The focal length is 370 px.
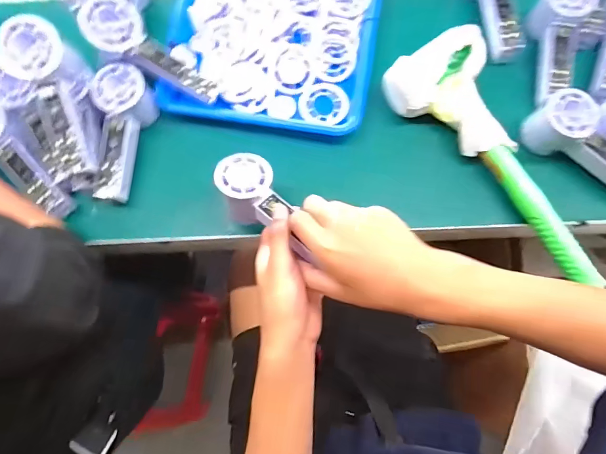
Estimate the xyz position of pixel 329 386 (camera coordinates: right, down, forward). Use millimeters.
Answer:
(40, 244, 551)

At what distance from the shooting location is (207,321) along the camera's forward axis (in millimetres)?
1012

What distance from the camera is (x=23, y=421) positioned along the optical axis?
42.3cm

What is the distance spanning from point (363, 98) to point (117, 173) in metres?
0.305

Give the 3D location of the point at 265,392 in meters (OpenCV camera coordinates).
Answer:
(-0.035, 0.155, 0.338)

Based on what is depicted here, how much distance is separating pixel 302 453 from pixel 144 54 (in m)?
0.462

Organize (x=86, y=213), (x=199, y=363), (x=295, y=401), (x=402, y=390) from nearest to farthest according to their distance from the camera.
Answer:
1. (x=295, y=401)
2. (x=86, y=213)
3. (x=402, y=390)
4. (x=199, y=363)

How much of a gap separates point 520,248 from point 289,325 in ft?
1.995

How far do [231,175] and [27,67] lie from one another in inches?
9.13

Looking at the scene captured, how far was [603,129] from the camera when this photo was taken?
16.37 inches

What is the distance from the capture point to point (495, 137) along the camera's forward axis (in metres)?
0.431

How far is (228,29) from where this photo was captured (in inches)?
19.69

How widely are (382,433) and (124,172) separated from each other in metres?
0.453

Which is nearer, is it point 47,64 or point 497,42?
point 47,64

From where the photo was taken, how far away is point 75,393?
1.534 ft

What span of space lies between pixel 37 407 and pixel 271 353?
31.5 cm

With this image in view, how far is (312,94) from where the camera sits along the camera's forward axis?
0.489 metres

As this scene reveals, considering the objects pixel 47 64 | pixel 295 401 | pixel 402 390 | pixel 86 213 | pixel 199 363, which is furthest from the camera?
pixel 199 363

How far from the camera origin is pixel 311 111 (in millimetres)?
483

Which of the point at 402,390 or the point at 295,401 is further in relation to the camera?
the point at 402,390

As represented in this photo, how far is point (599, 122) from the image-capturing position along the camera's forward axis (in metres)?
0.411

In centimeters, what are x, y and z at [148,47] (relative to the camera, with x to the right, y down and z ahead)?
(-17.4, -20.1, 44.7)

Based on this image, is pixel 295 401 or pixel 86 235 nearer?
pixel 295 401
